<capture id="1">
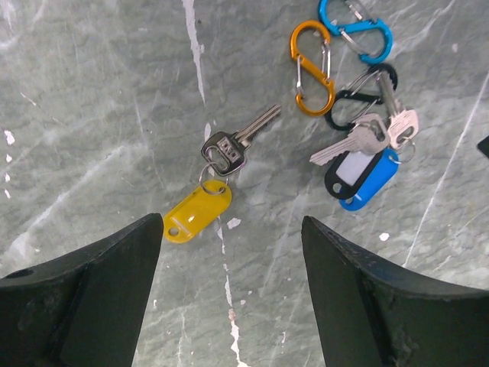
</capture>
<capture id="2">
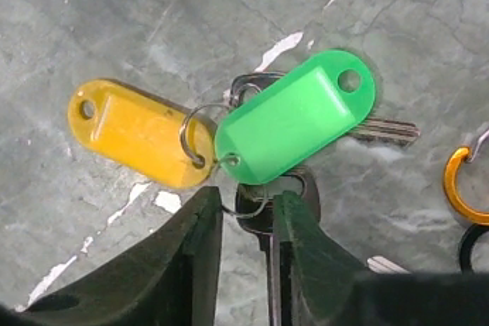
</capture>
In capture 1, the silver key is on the right.
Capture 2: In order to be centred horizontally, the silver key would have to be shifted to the left.
